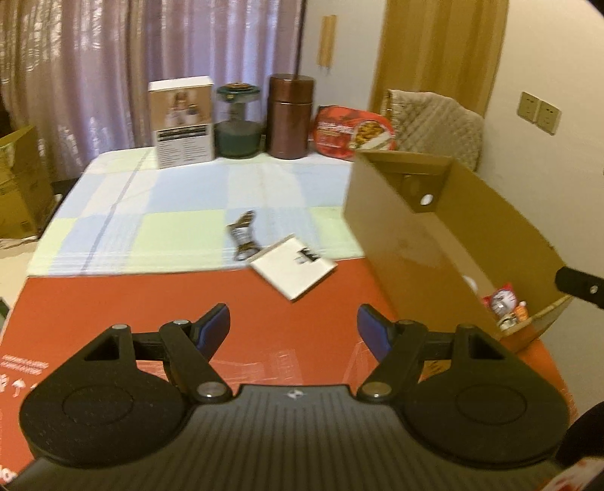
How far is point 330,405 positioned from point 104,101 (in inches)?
66.43

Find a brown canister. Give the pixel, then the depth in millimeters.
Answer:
[291,115], 594 millimeters

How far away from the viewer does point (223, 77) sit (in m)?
1.252

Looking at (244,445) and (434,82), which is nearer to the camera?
(244,445)

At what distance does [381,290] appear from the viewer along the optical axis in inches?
14.84

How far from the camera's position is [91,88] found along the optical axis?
104.6cm

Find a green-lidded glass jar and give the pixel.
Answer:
(238,125)

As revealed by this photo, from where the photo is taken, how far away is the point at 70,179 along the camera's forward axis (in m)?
1.310

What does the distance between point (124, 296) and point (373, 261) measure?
1.151 ft

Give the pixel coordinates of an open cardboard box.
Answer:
(434,242)

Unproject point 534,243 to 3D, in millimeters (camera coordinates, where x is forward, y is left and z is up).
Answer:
(302, -349, -3)

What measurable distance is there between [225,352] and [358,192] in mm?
295

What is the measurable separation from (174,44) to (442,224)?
1418mm

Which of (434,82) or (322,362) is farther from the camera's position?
(434,82)

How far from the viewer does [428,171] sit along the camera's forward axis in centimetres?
46.1

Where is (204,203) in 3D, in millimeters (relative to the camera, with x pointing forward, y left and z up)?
(491, 164, 69)

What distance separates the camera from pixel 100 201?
0.462 meters

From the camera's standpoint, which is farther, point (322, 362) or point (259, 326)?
point (259, 326)

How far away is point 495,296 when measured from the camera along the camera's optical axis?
12.88 inches

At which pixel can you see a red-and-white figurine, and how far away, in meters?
(504, 300), 0.314 meters

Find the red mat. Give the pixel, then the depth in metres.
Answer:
(113, 302), 0.309 metres

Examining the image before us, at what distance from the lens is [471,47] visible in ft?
2.044

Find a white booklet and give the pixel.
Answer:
(295,266)
